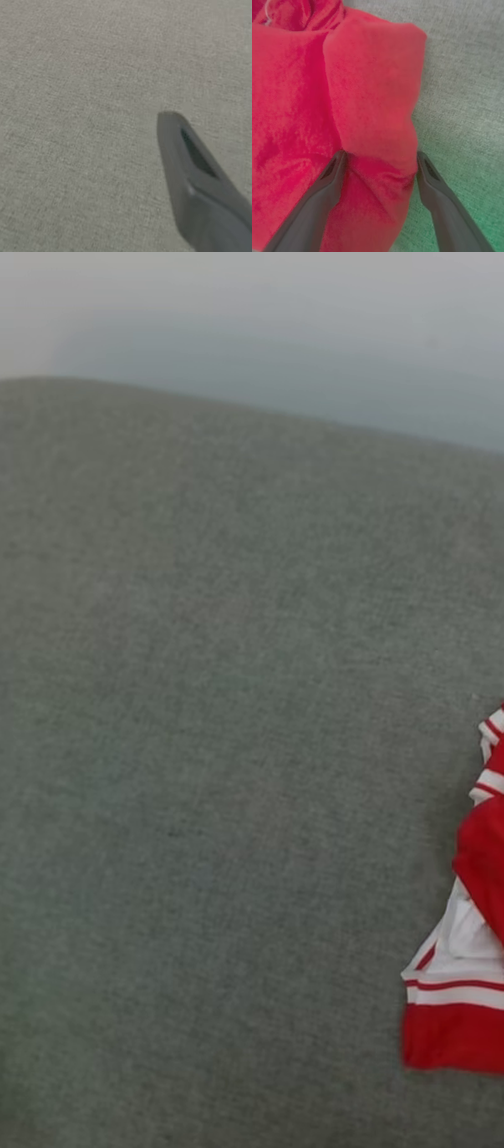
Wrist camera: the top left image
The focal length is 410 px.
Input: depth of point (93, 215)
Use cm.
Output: roughly 22.5 centimetres
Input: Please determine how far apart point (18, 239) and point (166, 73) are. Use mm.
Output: roughly 167 millimetres
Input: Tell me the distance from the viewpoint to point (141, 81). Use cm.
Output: roughly 30.3 centimetres
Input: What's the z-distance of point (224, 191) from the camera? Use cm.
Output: roughly 8.2 centimetres
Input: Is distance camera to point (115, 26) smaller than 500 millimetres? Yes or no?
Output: yes
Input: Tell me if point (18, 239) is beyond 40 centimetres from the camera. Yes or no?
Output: no
